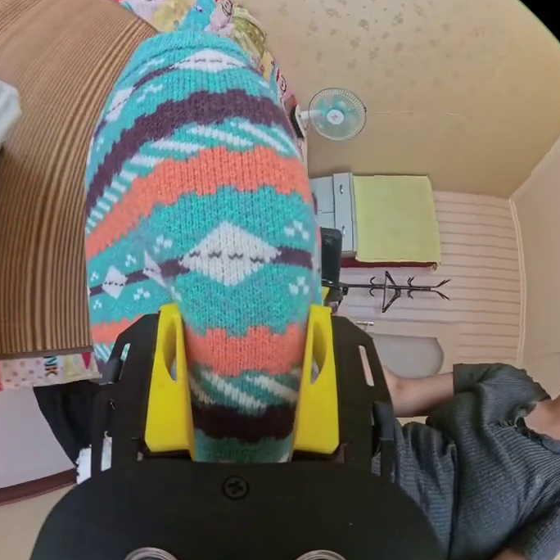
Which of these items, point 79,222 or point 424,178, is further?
point 424,178

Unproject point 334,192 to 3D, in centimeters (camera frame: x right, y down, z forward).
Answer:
(59.6, -93.7, 239.2)

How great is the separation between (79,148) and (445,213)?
3218mm

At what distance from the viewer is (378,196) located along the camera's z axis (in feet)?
7.73

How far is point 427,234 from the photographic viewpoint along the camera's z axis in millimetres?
2179

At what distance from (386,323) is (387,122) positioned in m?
2.07

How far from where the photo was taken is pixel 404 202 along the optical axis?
227.0cm

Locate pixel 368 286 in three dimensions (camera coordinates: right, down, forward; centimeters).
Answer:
(99.0, 6.2, 251.7)

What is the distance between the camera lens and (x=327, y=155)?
7.032 feet

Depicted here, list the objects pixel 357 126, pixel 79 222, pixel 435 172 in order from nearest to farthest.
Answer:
pixel 79 222, pixel 357 126, pixel 435 172

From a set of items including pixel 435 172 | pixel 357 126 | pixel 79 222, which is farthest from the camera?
pixel 435 172

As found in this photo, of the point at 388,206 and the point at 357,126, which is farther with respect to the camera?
the point at 388,206

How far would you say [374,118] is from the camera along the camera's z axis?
1.56 m

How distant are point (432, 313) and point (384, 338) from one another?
2.098 ft

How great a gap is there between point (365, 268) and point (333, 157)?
1.28 metres

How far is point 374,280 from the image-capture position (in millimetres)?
2563

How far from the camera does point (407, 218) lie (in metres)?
2.25

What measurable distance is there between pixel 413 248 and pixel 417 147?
3.274 ft

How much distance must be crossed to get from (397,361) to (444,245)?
1465mm

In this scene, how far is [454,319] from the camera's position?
222.3 cm

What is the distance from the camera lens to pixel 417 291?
2412mm

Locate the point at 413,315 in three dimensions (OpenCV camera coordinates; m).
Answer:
(1.560, 0.369, 2.432)
